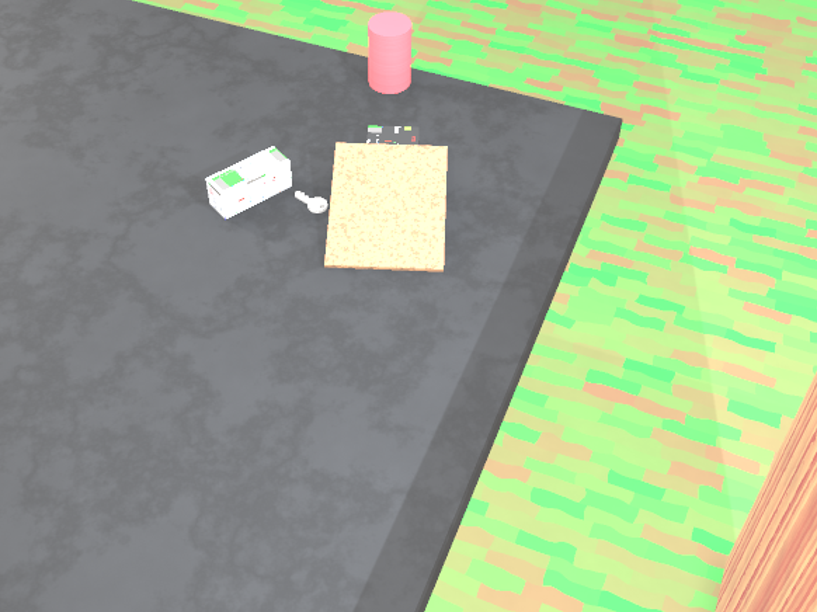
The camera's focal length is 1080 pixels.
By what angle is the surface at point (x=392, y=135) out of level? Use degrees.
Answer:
0 deg
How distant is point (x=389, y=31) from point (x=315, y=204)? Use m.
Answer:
0.203 m
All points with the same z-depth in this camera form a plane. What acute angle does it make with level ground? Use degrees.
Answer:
42 deg
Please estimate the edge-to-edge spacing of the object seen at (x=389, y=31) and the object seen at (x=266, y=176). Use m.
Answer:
0.158 m
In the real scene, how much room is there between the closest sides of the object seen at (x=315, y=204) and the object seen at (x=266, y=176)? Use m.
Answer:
0.010 m
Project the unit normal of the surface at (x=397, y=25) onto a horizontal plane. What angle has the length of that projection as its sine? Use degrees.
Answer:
1 deg
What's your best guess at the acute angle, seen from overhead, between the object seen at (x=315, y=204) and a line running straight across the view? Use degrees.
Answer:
29 deg
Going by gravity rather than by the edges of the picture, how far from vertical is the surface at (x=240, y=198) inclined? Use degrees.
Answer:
0 deg
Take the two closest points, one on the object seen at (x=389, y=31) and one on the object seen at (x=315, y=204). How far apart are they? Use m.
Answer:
0.171 m
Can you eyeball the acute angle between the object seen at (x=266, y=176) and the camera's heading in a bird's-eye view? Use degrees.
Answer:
50 deg
